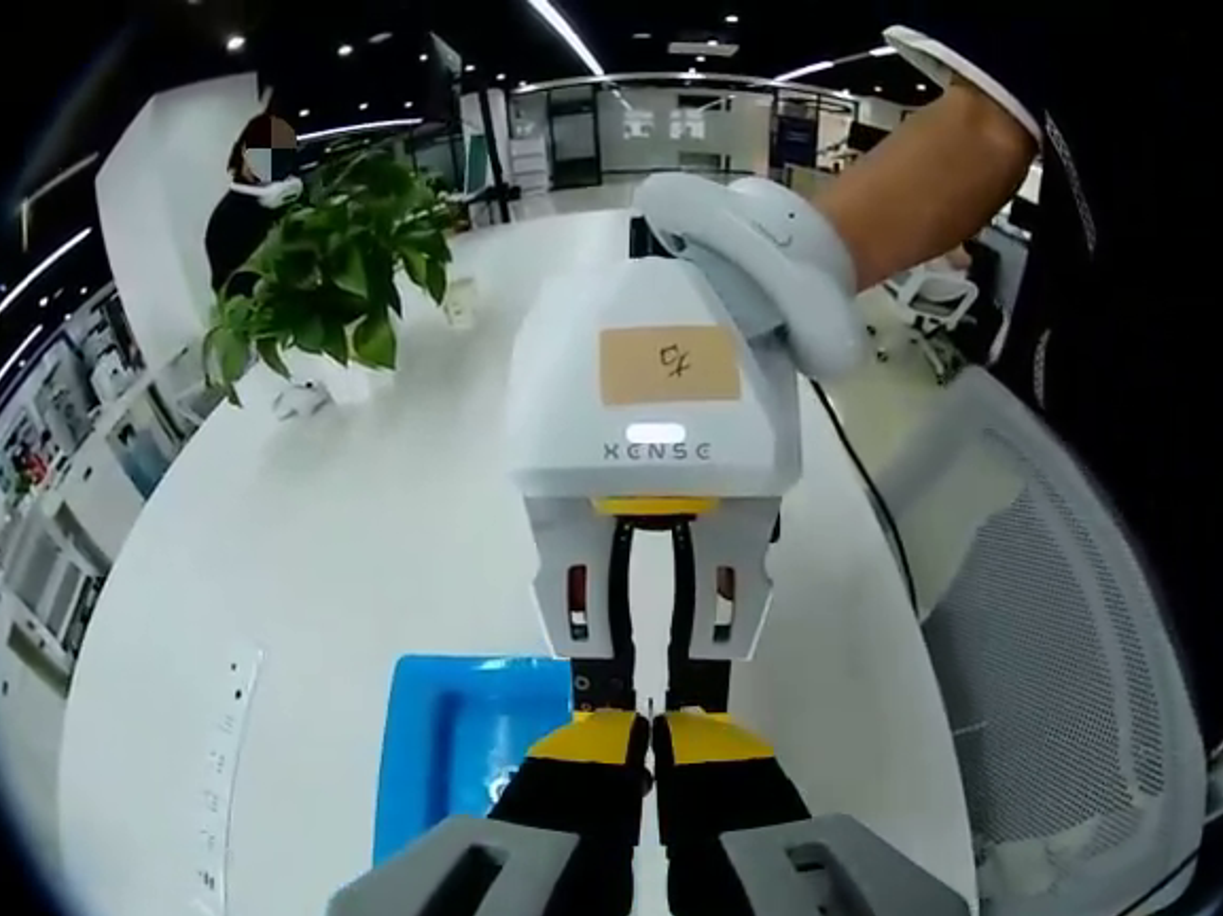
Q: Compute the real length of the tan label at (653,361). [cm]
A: Roughly 2.6 centimeters at its longest.
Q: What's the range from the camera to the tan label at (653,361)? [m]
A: Maybe 0.079 meters.
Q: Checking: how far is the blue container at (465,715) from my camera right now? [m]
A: It's roughly 0.264 meters from the lens.
